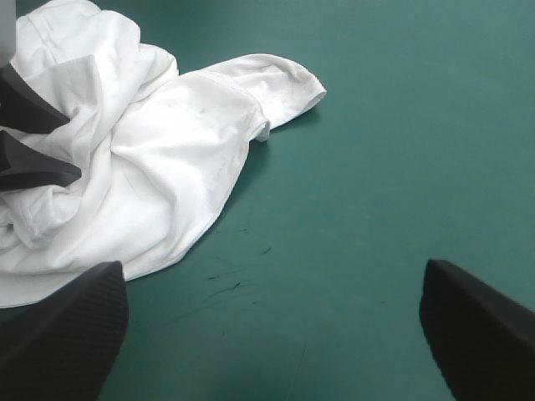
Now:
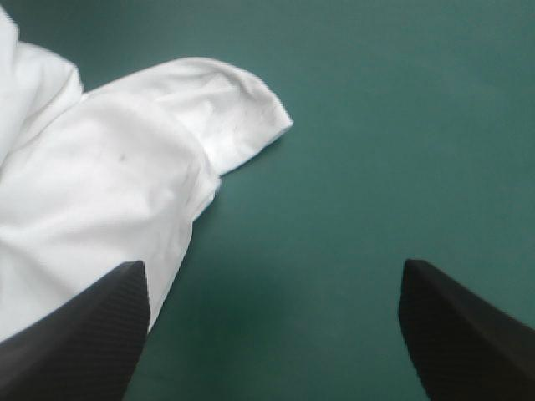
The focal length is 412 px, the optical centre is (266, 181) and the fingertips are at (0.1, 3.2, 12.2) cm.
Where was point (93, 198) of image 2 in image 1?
[181, 133]
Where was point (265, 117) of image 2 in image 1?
[306, 90]
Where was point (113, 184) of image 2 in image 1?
[194, 126]
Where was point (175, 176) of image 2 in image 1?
[238, 118]
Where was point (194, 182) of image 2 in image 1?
[251, 118]
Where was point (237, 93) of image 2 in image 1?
[286, 77]
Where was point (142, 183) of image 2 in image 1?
[215, 125]
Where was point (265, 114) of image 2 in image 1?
[306, 88]
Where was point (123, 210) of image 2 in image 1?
[201, 140]
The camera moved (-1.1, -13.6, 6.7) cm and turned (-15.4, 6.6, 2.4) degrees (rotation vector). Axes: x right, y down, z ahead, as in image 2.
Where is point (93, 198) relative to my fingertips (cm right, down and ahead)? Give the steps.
Match in image 1: (181, 133)
Lens distortion: small
Without the rotation = (181, 133) rotated by (15.4, -6.6, -2.4) degrees = (117, 16)
Disparity in y = 16 - 198 = -182 px
Pixels from centre = 16 - 181 = -165 px
Depth = (focal length * move down - pixels from centre * move ahead) / disparity = (412 * (-13.6) - (-165) * 6.7) / (-182) = (-5603.2 - (-1105.5)) / (-182) = -4497.7 / (-182) = 24.7 cm
Right of the camera = (x - centre x) * depth / focal length = (93 - 266) * 24.7 / 412 = -10.4 cm
Down from the camera = (y - centre y) * depth / focal length = (198 - 181) * 24.7 / 412 = 1.0 cm
Offset = (right, down, depth) - fingertips = (-10.4, 1.0, 24.7) - (0.1, 3.2, 12.2) = (-10.5, -2.2, 12.5) cm
Would closing now pinch that exact spot? no
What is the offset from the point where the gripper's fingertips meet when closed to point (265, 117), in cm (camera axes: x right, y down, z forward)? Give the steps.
Match in image 1: (306, 90)
Lens distortion: small
Without the rotation = (306, 90) rotated by (15.4, -6.6, -2.4) degrees = (253, -37)
Disparity in y = -37 - 117 = -154 px
Pixels from centre = -37 - 181 = -218 px
Depth = (focal length * move down - pixels from centre * move ahead) / disparity = (412 * (-13.6) - (-218) * 6.7) / (-154) = (-5603.2 - (-1460.6)) / (-154) = -4142.6 / (-154) = 26.9 cm
Right of the camera = (x - centre x) * depth / focal length = (265 - 266) * 26.9 / 412 = -0.1 cm
Down from the camera = (y - centre y) * depth / focal length = (117 - 181) * 26.9 / 412 = -4.2 cm
Offset = (right, down, depth) - fingertips = (-0.1, -4.2, 26.9) - (0.1, 3.2, 12.2) = (-0.2, -7.4, 14.7) cm
Would closing now pinch that exact spot? no
